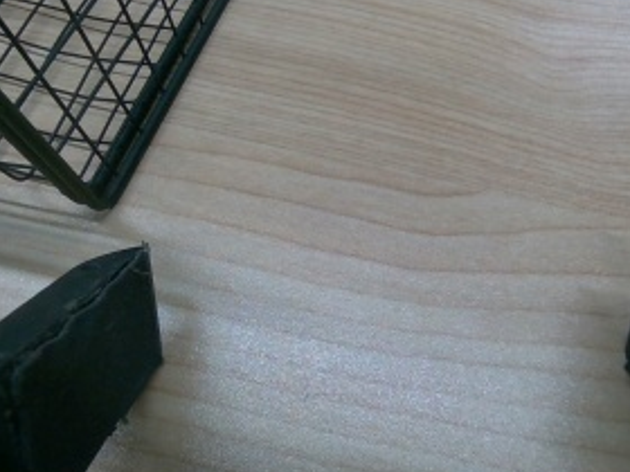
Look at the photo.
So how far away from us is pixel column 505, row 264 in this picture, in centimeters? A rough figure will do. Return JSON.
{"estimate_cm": 10}

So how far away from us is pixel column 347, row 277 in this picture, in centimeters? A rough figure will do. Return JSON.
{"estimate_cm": 10}

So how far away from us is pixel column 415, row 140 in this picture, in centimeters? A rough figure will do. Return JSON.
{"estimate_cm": 12}

